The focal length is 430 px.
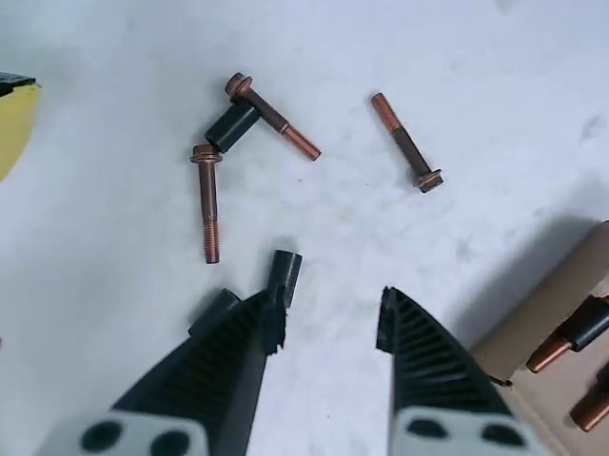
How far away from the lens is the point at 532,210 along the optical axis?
0.288 m

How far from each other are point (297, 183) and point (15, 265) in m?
0.169

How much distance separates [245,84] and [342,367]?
0.182m

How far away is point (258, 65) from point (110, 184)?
116 mm

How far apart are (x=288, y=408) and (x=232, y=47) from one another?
0.744ft

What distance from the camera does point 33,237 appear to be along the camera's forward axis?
249 mm

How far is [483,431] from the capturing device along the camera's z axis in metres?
0.075

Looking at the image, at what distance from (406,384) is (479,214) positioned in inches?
8.55

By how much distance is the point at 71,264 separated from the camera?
0.821 feet

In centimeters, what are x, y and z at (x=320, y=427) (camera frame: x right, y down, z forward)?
(0.4, 12.2, 26.3)

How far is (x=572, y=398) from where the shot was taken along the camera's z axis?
28.2 centimetres

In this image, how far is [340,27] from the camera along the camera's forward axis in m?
0.280

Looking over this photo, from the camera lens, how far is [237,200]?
0.264 m

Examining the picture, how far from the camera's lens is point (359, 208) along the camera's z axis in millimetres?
273

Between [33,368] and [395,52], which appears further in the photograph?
[395,52]

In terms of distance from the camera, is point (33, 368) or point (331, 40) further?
point (331, 40)

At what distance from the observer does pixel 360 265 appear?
271mm

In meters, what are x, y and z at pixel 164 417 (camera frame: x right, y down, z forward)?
(-0.027, 0.034, 0.078)

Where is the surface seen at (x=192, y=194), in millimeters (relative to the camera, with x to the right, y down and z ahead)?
(-74, -21, 262)

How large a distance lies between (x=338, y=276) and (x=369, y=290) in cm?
2.2
